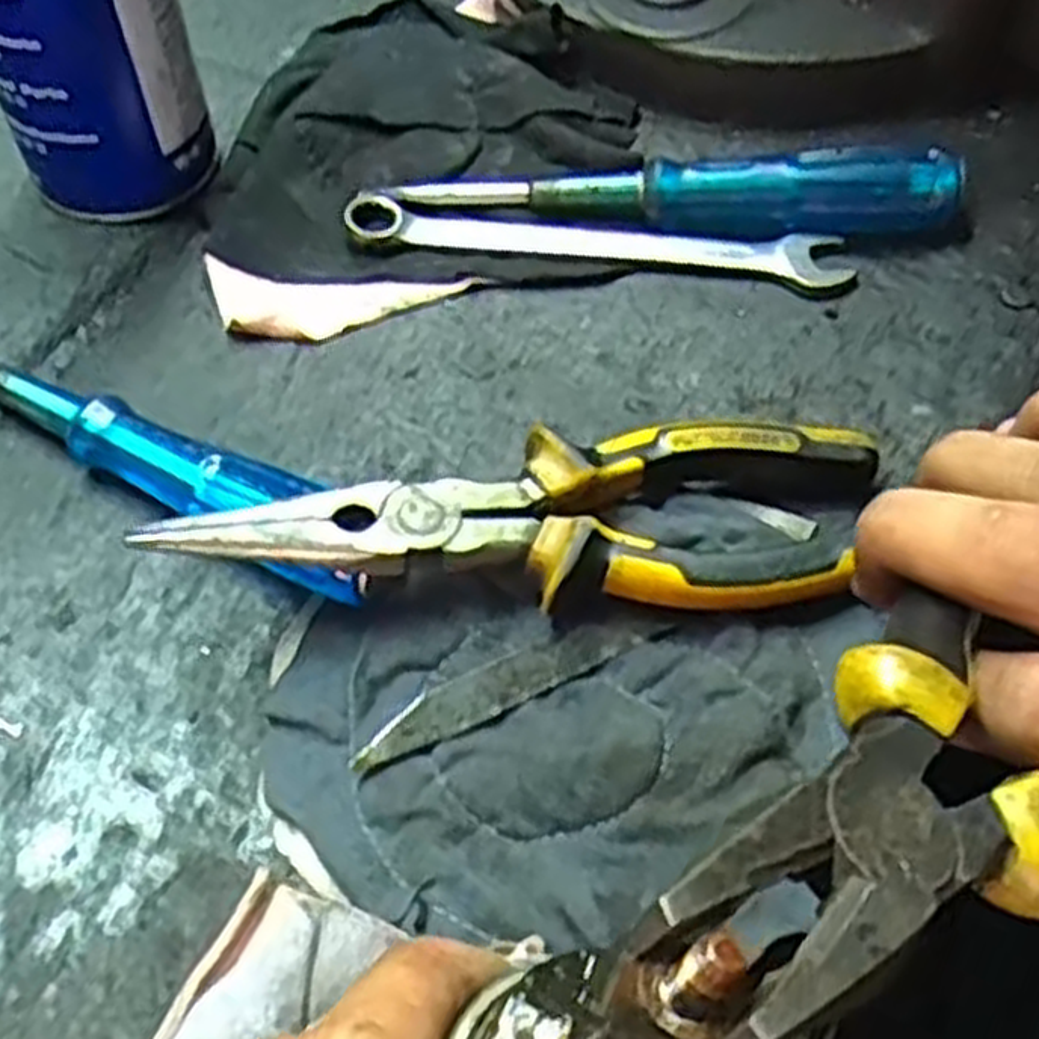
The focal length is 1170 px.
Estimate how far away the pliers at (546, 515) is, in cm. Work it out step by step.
Opposite edges: (137, 548), (850, 548)
Actual size parallel to the image plane ≈ 18.9 cm
Size in the image = 850 − 137 = 713 px
Depth = focal length × actual size / size in the image = 1170 × 18.9 / 713 = 31.0 cm
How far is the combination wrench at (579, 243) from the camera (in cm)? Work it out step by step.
Opposite edges: (341, 216), (854, 273)
Actual size parallel to the image plane ≈ 17.3 cm
Size in the image = √((854 − 341)² + (273 − 216)²) = 516 px
Depth = focal length × actual size / size in the image = 1170 × 17.3 / 516 = 39.2 cm
